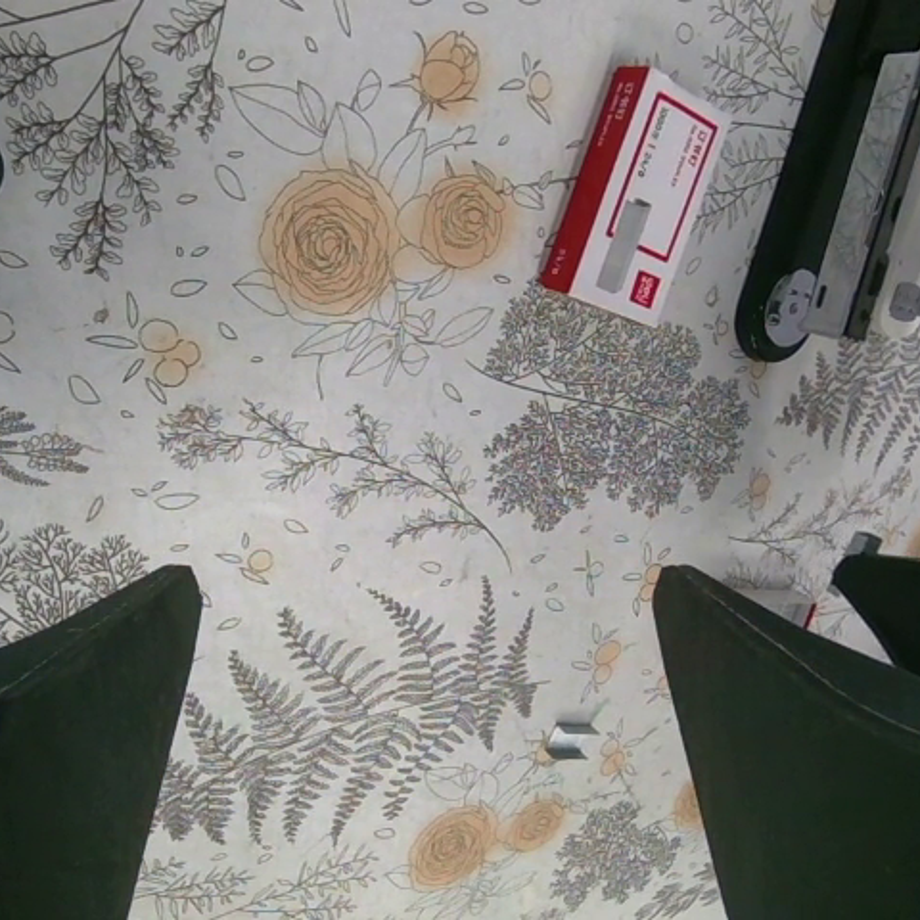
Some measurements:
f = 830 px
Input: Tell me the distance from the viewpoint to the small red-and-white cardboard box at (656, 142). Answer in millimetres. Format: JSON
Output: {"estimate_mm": 241}
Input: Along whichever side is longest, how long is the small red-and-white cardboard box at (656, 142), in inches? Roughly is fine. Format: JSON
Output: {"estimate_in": 3}
